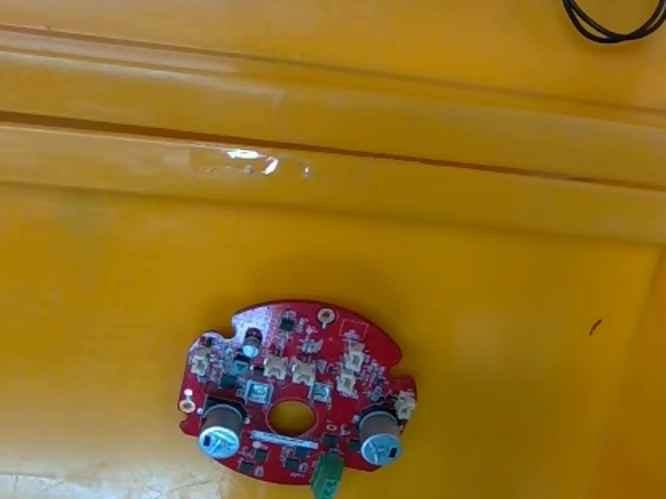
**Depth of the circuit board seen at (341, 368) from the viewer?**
around 24.2 cm

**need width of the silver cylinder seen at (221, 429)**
around 1.6 cm

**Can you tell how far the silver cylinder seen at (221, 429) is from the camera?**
around 23.8 cm

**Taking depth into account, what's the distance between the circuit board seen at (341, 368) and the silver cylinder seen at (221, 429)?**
around 5.1 cm

